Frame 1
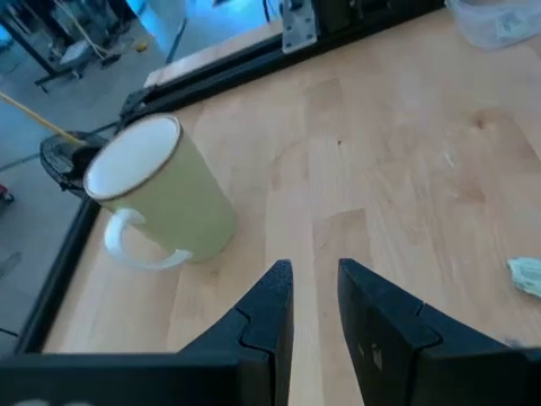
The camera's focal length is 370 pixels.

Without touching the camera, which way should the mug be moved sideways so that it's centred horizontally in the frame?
right
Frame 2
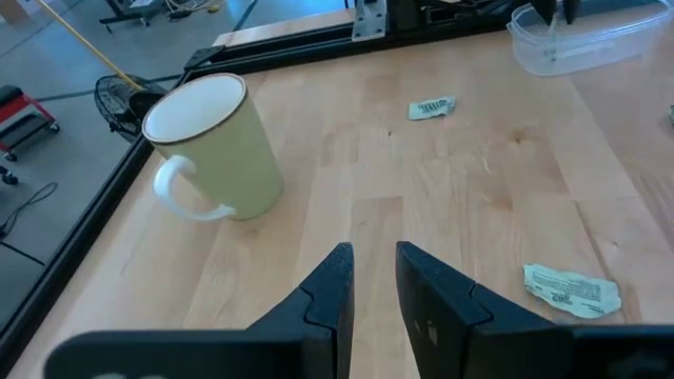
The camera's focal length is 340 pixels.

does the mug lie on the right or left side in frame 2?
left
